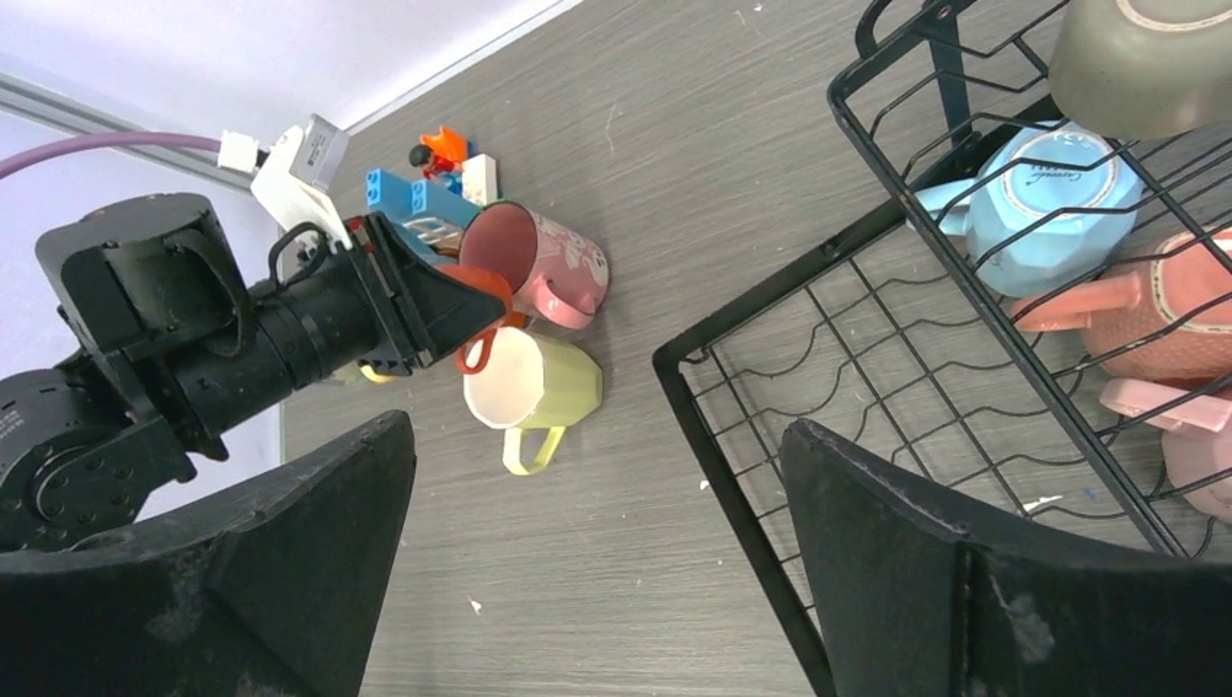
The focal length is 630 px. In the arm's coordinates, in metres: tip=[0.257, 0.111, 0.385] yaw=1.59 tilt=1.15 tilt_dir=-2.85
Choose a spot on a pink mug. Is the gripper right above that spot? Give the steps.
Pink mug: at (549, 262)
Spot straight below the gripper: (867, 466)
Gap right in the picture ≈ -0.213 m
Gap up in the picture ≈ 0.166 m
Picture right, in the arm's axes = (cos(yaw), sin(yaw)) = (cos(1.59), sin(1.59)) = (-0.019, 1.000)
Picture up, in the arm's axes = (-sin(yaw), cos(yaw)) = (-1.000, -0.019)
Move = gap right × picture right + gap up × picture up = -0.213 × (-0.019, 1.000) + 0.166 × (-1.000, -0.019) = (-0.162, -0.216) m
Target = tip + move = (0.257, 0.111) + (-0.162, -0.216) = (0.095, -0.105) m
Length of the move = √((-0.162)² + (-0.216)²) = 0.270 m
Lined up (within 0.02 m)? 0.270 ≥ 0.02, so no
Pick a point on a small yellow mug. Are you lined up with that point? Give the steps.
Small yellow mug: at (536, 391)
Spot straight below the gripper: (867, 466)
Gap right in the picture ≈ -0.219 m
Gap up in the picture ≈ 0.059 m
Picture right, in the arm's axes = (cos(yaw), sin(yaw)) = (cos(1.59), sin(1.59)) = (-0.019, 1.000)
Picture up, in the arm's axes = (-sin(yaw), cos(yaw)) = (-1.000, -0.019)
Move = gap right × picture right + gap up × picture up = -0.219 × (-0.019, 1.000) + 0.059 × (-1.000, -0.019) = (-0.055, -0.220) m
Target = tip + move = (0.257, 0.111) + (-0.055, -0.220) = (0.202, -0.109) m
Length of the move = √((-0.055)² + (-0.220)²) = 0.227 m
Lined up (within 0.02 m)? 0.227 ≥ 0.02, so no
